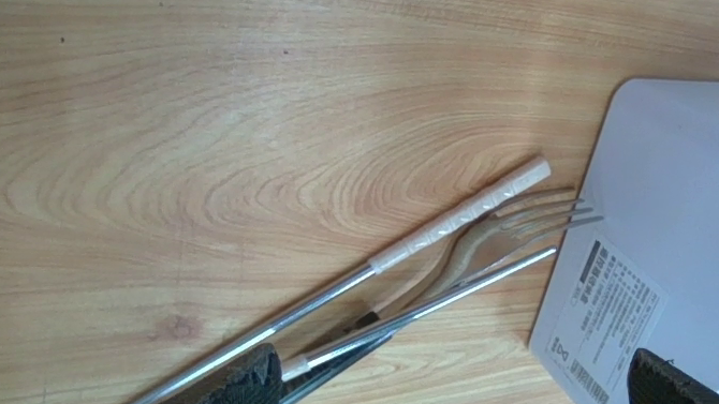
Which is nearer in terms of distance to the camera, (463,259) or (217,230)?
(217,230)

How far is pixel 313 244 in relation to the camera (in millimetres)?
250

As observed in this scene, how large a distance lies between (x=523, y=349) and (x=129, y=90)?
0.221m

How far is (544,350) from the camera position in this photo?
31.6 cm

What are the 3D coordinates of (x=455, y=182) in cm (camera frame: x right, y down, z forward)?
(3.7, -0.7, 26.3)

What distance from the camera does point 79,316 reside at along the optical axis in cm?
22.6

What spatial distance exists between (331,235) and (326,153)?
0.106 feet

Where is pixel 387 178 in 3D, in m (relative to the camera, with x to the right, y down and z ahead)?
(0.011, -0.008, 0.249)

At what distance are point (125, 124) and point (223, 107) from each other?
2.7 centimetres

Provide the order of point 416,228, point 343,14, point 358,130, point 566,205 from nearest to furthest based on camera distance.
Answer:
point 343,14, point 358,130, point 416,228, point 566,205

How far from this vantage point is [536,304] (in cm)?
32.2

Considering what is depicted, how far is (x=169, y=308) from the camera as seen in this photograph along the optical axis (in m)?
0.238

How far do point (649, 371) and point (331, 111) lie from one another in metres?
0.135

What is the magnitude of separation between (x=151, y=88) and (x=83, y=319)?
0.078m

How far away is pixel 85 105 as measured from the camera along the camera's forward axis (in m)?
0.197

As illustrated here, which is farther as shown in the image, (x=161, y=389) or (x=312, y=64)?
(x=161, y=389)

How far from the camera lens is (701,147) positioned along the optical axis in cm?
23.6

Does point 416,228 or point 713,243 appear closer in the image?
point 713,243

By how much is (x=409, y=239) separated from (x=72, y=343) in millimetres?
118

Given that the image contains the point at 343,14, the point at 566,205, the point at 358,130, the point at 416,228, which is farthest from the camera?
the point at 566,205

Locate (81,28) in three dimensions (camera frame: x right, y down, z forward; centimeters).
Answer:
(-6.8, -4.2, 18.8)

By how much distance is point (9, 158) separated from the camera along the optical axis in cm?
19.6

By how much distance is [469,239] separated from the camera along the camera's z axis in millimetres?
277
